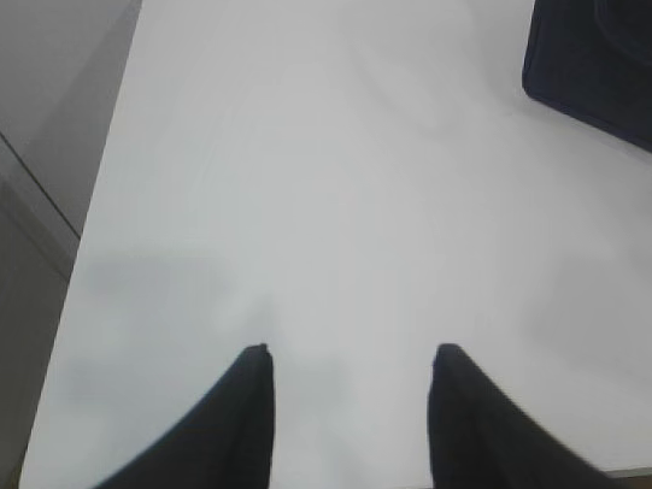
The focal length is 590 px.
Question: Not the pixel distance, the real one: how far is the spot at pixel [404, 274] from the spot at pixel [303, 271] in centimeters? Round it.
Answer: 7 cm

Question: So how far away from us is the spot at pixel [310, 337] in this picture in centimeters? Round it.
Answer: 37 cm

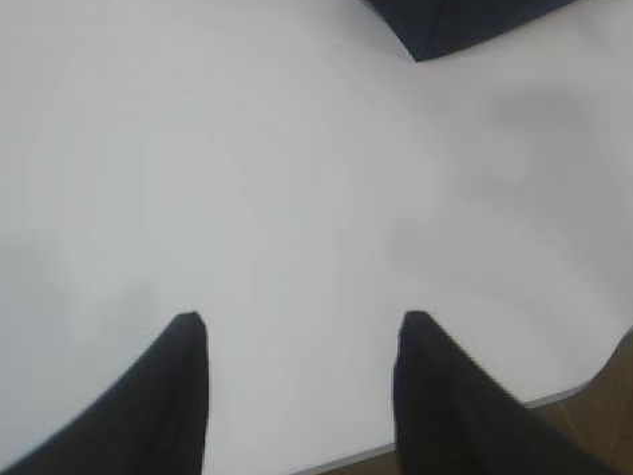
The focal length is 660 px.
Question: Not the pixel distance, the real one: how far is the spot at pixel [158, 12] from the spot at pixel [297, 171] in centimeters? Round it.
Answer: 21 cm

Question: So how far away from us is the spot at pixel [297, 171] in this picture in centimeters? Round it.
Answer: 45 cm

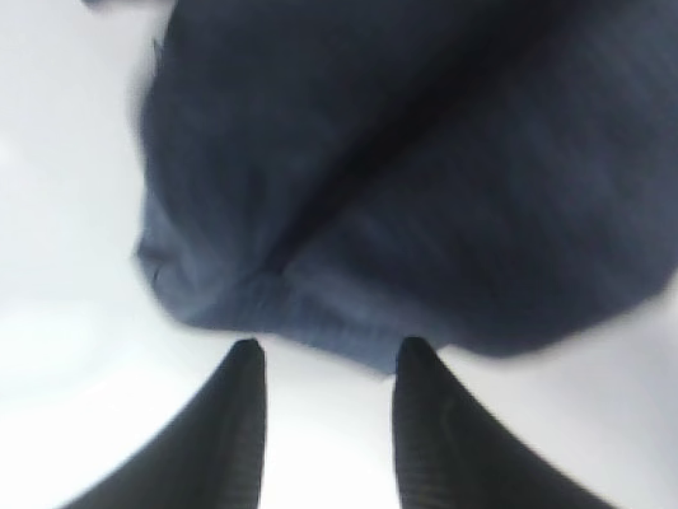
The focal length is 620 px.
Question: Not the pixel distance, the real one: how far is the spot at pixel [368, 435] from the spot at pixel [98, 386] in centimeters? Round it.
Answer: 12 cm

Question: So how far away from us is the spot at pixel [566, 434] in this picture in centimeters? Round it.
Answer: 28 cm

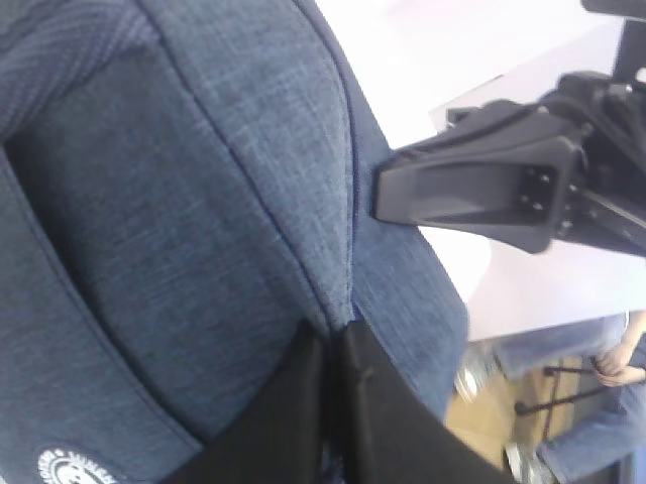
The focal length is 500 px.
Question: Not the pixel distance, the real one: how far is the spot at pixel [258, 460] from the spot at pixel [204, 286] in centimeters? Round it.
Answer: 5 cm

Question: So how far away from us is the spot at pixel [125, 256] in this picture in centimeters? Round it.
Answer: 11 cm

